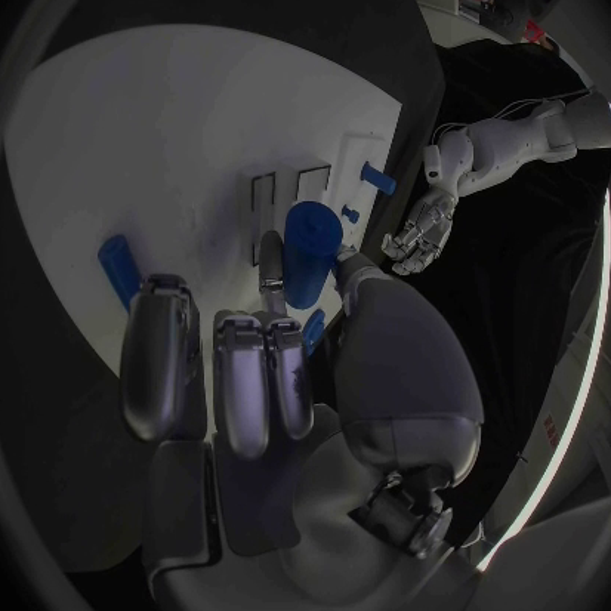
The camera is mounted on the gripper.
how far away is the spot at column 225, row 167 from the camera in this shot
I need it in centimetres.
9.8 centimetres
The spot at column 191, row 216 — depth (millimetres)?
97 millimetres
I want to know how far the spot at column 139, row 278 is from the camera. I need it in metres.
0.079 metres
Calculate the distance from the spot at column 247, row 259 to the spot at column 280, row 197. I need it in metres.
0.048 metres
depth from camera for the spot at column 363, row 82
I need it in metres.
0.139 metres
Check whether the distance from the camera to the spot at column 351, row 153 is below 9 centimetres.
no
